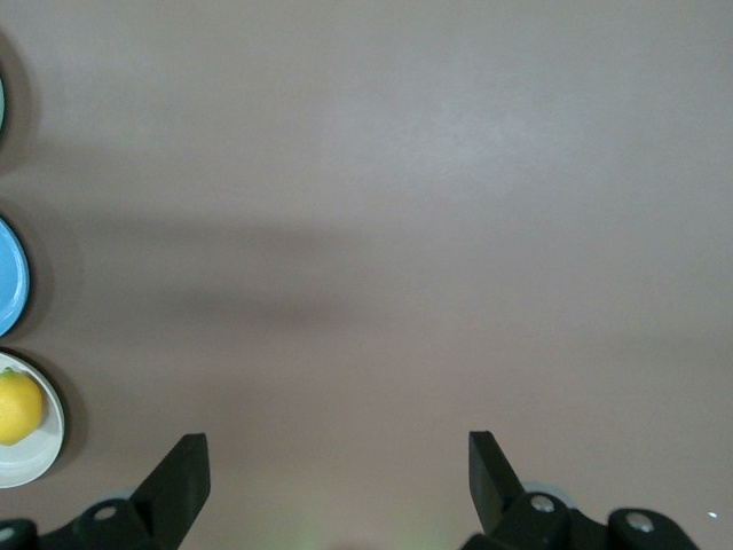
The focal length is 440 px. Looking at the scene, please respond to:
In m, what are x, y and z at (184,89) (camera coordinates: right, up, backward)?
(-0.207, 0.210, -0.494)

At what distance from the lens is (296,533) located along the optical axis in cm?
61.5

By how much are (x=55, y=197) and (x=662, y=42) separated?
70.7 centimetres

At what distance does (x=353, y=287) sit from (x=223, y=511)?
371mm

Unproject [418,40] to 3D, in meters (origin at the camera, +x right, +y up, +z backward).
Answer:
(0.053, 0.255, -0.475)

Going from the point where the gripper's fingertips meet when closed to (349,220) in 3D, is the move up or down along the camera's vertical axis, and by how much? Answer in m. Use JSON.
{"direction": "up", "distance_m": 0.126}

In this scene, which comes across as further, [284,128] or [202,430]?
[202,430]

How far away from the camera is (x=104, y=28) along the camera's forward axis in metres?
0.48

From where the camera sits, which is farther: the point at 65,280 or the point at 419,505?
the point at 419,505

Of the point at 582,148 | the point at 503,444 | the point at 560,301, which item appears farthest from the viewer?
the point at 503,444

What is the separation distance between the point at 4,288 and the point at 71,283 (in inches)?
3.49

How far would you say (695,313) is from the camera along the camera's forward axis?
1.737 ft

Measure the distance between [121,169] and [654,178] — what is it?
2.010ft

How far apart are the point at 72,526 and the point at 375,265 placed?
1.452ft

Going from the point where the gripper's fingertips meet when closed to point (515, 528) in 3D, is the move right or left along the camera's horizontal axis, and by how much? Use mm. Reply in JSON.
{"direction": "right", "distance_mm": 43}

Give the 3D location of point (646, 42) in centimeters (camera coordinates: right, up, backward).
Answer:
(29.6, 25.0, -46.8)

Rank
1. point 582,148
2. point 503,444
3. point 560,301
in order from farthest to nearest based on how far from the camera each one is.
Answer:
point 503,444, point 560,301, point 582,148

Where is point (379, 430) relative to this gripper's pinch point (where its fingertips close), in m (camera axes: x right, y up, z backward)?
(0.024, -0.140, -0.413)

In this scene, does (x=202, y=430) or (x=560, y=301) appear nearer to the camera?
(x=560, y=301)

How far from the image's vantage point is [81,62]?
1.611 ft

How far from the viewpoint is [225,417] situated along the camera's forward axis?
58.0 cm

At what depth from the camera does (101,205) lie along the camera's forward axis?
525 mm

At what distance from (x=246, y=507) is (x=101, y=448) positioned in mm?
213

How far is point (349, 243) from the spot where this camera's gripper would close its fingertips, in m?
0.38

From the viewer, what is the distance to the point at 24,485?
0.61 meters

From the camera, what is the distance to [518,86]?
0.48 metres

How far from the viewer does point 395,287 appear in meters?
0.54
